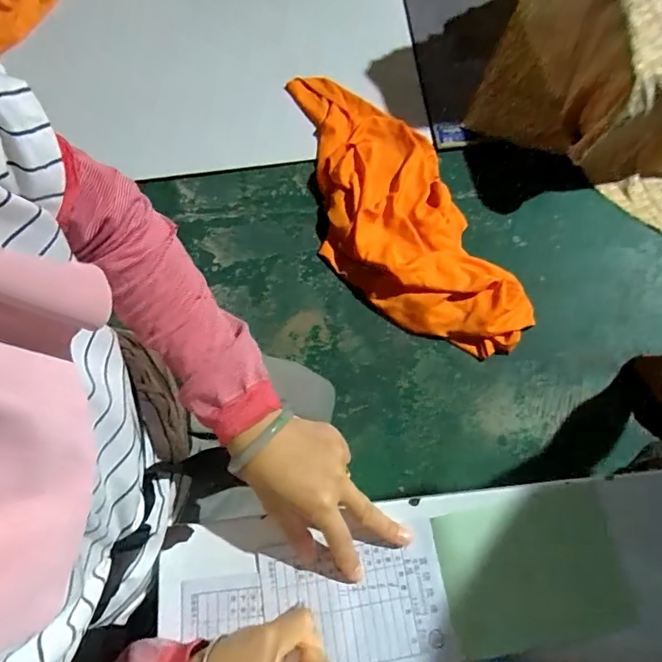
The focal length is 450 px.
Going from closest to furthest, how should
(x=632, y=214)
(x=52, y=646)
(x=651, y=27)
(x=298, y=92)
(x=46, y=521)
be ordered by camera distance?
(x=46, y=521), (x=52, y=646), (x=651, y=27), (x=632, y=214), (x=298, y=92)

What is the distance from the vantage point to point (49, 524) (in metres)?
0.216

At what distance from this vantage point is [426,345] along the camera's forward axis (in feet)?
4.268

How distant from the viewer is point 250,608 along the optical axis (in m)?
0.379

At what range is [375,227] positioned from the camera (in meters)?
1.314

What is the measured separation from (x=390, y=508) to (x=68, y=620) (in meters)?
0.239

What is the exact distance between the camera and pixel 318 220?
1.411m

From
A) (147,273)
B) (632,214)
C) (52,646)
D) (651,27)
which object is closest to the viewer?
(52,646)

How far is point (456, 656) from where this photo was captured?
1.162 ft

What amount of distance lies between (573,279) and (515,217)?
0.256 meters

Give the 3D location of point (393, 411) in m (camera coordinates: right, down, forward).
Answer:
(0.175, 0.222, 1.257)

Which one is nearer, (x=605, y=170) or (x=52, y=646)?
(x=52, y=646)

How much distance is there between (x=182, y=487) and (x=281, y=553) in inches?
4.31

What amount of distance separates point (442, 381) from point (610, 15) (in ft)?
3.366

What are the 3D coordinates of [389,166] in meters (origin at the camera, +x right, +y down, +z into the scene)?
(0.180, -0.505, 1.360)

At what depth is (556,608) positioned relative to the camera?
0.360 meters

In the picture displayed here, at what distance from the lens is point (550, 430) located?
123.3cm

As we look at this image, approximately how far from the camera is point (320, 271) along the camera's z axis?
1.378 m

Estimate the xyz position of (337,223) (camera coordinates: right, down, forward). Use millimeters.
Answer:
(22, -328, 1354)

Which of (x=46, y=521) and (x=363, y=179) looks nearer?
(x=46, y=521)

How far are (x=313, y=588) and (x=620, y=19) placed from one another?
142.1 cm

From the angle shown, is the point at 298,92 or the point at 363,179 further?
the point at 298,92

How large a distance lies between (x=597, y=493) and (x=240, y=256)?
1217mm
